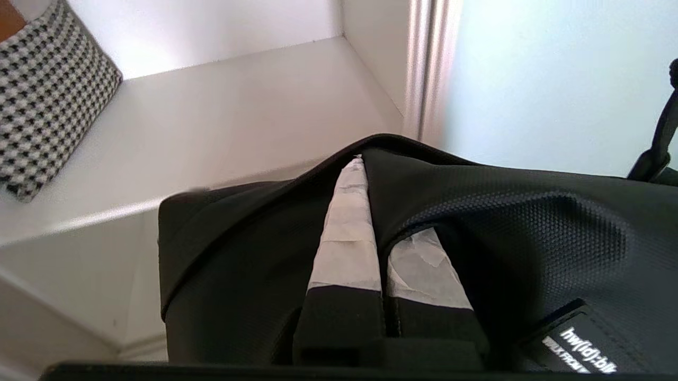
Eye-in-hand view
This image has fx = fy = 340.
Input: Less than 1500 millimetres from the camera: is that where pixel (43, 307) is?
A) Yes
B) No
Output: A
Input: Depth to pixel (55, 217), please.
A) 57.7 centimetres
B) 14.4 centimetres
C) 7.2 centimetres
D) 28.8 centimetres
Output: A
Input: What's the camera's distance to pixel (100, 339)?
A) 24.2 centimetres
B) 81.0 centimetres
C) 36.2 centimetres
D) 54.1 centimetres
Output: B
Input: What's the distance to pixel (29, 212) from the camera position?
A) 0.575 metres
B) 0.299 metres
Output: A
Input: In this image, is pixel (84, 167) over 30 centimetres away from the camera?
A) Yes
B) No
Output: A
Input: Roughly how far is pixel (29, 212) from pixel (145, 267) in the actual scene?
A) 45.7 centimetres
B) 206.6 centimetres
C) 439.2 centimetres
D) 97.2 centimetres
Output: A
